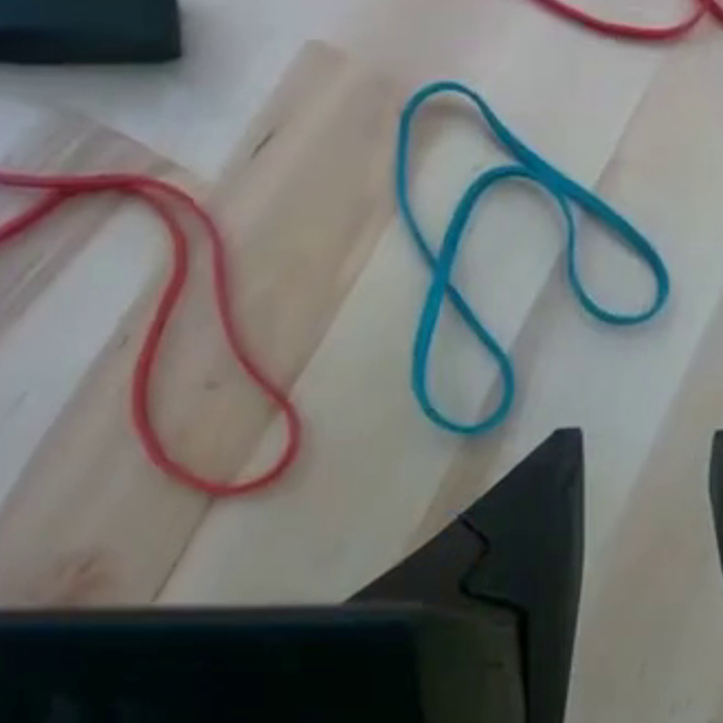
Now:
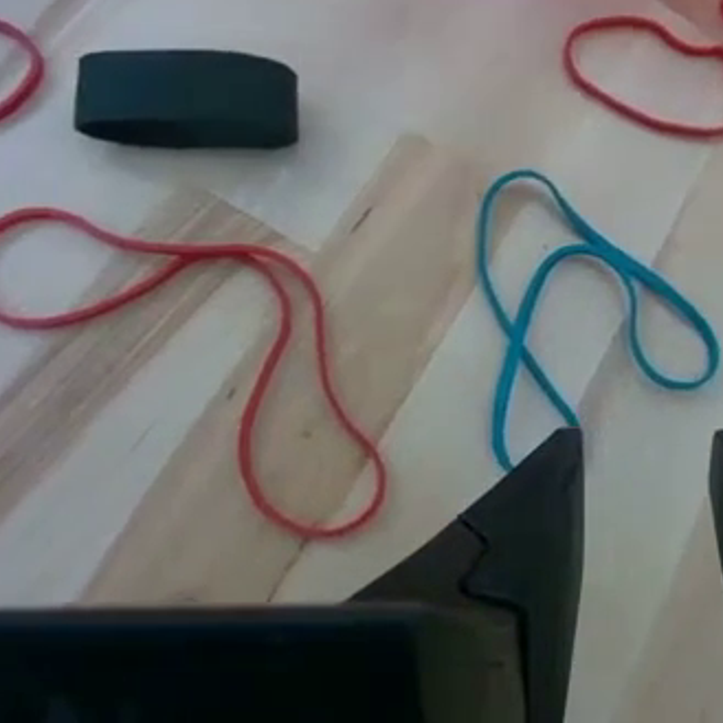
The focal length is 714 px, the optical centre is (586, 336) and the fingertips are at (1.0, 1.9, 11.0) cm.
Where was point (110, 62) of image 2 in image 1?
out of view
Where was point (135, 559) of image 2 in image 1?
[24, 527]
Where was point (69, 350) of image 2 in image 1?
out of view
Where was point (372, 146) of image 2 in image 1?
[272, 55]
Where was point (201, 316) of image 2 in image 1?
[85, 257]
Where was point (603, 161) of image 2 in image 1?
[538, 71]
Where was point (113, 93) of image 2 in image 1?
out of view
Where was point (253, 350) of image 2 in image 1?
[146, 294]
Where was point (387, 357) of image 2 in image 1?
[297, 298]
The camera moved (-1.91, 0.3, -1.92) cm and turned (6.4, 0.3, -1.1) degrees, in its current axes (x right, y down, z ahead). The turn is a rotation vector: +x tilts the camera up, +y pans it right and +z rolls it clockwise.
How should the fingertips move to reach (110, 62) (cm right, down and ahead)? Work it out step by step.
Same point in image 1: out of view, so can't triangulate
Depth ≈ 18.6 cm
Right of the camera ≈ -12.6 cm
Down from the camera ≈ -7.2 cm
Offset = (right, down, depth) - fingertips = (-12.6, -7.2, 18.6) - (1.0, 1.9, 11.0) = (-13.6, -9.1, 7.6) cm
Between the fingers? no
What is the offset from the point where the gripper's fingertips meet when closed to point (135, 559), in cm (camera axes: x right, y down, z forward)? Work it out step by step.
Same point in image 1: (24, 527)
Lens distortion: small
Without the rotation = (24, 527) rotated by (-6.4, -0.3, 1.1) degrees = (-7, 605)
Shift in x = -7 - 135 = -142 px
Pixels from centre = -7 - 586 = -593 px
Depth = (focal length · move right - pixels from centre · move ahead) / shift = (714 · (-1.91) - (-593) · (-1.92)) / (-142) = (-1363.74 - 1138.56) / (-142) = -2502.3 / (-142) = 17.6 cm
Right of the camera ≈ -11.3 cm
Down from the camera ≈ 5.6 cm
Offset = (right, down, depth) - fingertips = (-11.3, 5.6, 17.6) - (1.0, 1.9, 11.0) = (-12.3, 3.7, 6.6) cm
Between the fingers? no
